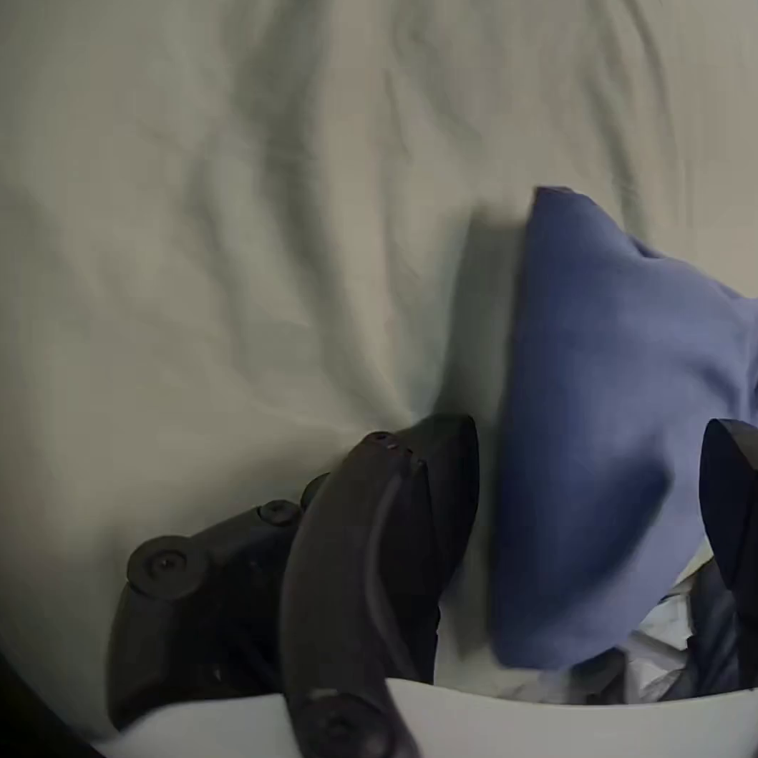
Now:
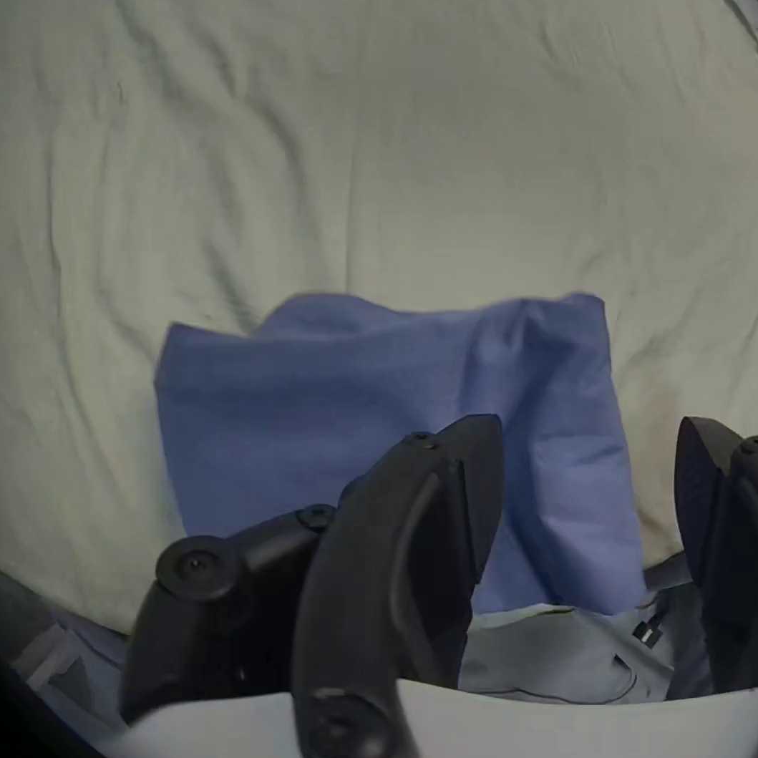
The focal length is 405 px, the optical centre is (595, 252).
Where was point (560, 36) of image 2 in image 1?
[739, 56]
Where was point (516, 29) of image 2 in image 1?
[723, 34]
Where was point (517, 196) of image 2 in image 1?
[737, 180]
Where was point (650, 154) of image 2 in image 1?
out of view
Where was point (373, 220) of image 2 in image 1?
[684, 149]
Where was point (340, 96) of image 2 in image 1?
[655, 13]
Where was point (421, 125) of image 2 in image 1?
[698, 82]
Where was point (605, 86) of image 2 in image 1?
out of view
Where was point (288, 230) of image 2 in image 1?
[639, 116]
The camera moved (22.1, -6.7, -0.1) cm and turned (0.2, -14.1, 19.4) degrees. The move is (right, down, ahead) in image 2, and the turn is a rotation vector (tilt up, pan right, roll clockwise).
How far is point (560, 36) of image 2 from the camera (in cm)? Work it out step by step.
Same point in image 1: (739, 56)
Lens distortion: too large to triangulate
Depth by eye ≈ 38.9 cm
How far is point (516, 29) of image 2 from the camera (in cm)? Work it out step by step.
Same point in image 1: (723, 34)
Lens distortion: too large to triangulate
Depth by eye ≈ 35.7 cm
